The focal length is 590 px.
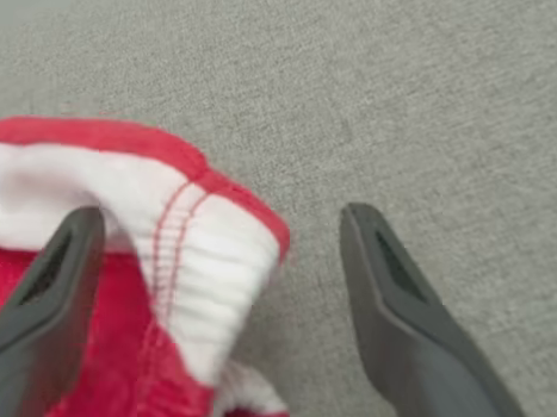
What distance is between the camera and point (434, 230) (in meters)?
0.128

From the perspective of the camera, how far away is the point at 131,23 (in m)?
0.240

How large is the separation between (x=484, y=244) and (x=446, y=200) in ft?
0.044

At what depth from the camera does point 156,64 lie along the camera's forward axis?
207mm

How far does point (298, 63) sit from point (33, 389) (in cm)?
13.2

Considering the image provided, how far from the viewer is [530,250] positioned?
12.1cm

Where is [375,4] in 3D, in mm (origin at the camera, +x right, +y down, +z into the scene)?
(31, -67, 194)

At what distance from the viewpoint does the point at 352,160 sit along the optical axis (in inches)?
5.79

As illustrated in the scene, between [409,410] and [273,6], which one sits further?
[273,6]

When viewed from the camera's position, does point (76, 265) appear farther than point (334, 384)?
No

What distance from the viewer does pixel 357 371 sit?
11.3 centimetres

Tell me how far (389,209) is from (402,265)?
4.6cm

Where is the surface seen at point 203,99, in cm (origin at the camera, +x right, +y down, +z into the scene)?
(-2.4, -3.4, 18.2)

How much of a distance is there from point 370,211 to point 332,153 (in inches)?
2.01

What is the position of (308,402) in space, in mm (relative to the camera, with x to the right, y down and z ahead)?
(5, 36, 112)

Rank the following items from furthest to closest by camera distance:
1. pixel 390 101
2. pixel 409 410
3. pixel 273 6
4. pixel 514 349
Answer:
pixel 273 6 → pixel 390 101 → pixel 514 349 → pixel 409 410

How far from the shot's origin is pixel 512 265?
0.120m

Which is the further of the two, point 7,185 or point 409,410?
point 7,185

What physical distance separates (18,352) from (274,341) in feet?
0.188

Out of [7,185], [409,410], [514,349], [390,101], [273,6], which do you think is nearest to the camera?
[409,410]

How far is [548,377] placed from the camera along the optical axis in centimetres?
10.6

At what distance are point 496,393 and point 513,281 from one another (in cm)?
5.2

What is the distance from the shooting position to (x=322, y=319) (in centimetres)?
12.1
